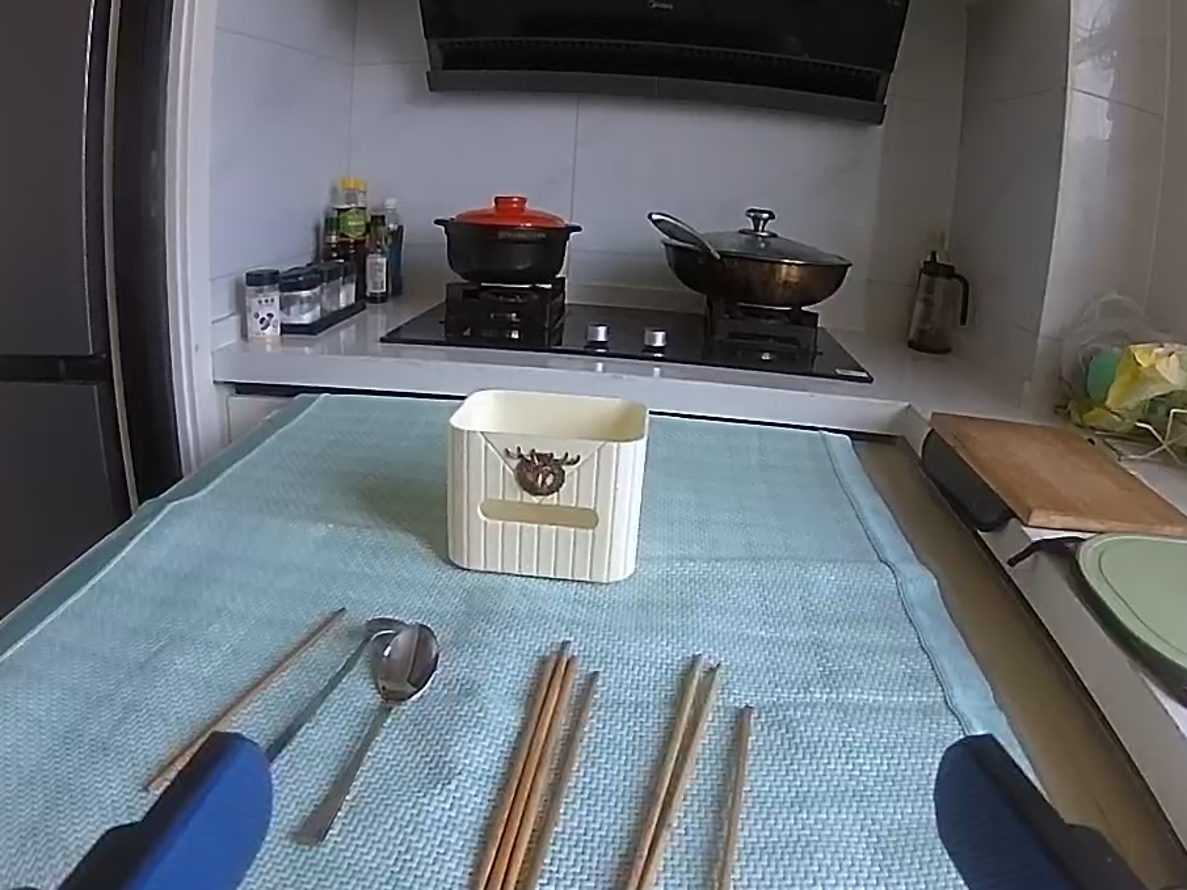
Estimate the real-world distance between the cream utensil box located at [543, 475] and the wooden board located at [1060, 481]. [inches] 21.2 inches
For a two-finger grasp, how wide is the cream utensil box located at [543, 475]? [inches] 6.2 inches
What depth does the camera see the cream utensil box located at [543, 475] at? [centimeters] 64.4 centimeters
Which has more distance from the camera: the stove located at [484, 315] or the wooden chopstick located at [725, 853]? the stove
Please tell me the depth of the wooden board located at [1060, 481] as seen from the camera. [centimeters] 75.1 centimeters
